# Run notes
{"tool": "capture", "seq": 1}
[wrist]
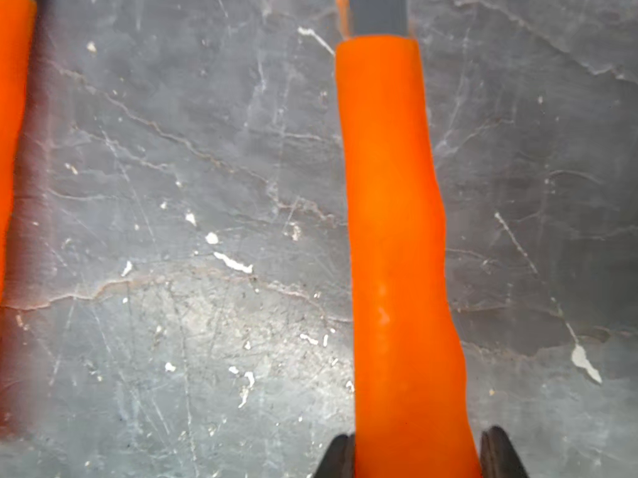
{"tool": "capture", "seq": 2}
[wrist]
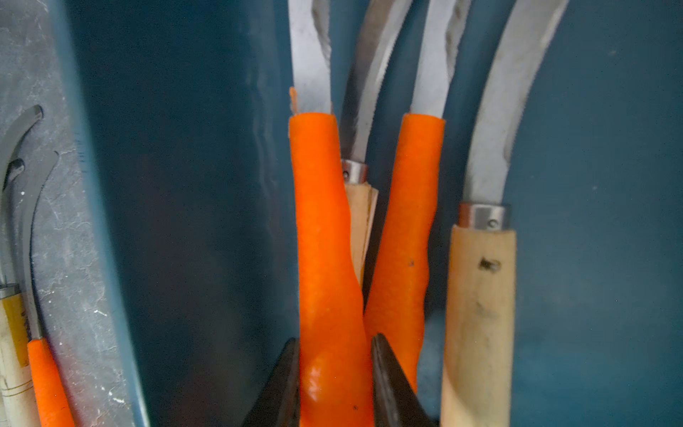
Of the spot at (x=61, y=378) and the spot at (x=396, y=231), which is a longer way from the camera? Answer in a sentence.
Between the spot at (x=61, y=378) and the spot at (x=396, y=231), the more distant from the lens is the spot at (x=61, y=378).

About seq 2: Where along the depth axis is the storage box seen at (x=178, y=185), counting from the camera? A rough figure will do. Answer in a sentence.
Along the camera's viewing axis, the storage box seen at (x=178, y=185) is 8 cm out.

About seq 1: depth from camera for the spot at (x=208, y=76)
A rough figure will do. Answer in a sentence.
The distance from the camera to the spot at (x=208, y=76) is 14 cm.

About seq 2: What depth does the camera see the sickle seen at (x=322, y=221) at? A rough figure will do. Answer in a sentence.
The estimated depth of the sickle seen at (x=322, y=221) from the camera is 8 cm.

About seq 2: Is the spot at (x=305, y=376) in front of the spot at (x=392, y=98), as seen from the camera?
Yes.

